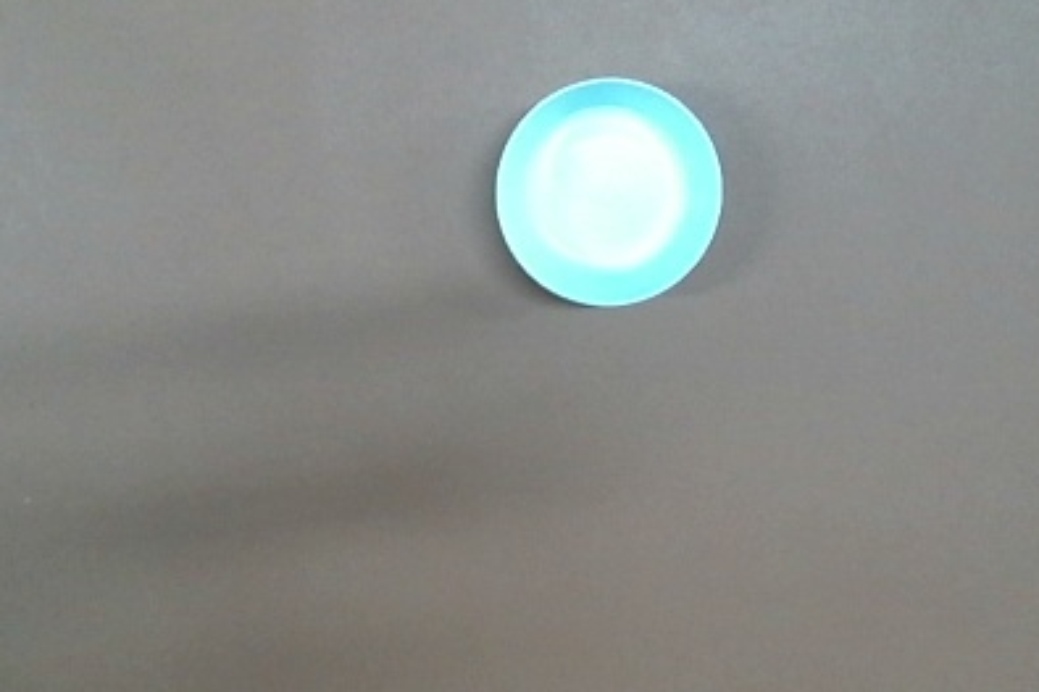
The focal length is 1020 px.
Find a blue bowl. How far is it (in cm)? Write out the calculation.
Location: (608, 188)
Edge pixels: (527, 274), (691, 111)
Size in pixels = √((691 − 527)² + (274 − 111)²) = 231 px
Real size ≈ 12.8 cm
Depth = focal length × real size / size in pixels = 1020 × 12.8 / 231 = 56.5 cm
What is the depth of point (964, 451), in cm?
61.0
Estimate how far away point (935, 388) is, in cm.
60.2
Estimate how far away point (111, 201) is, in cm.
59.0
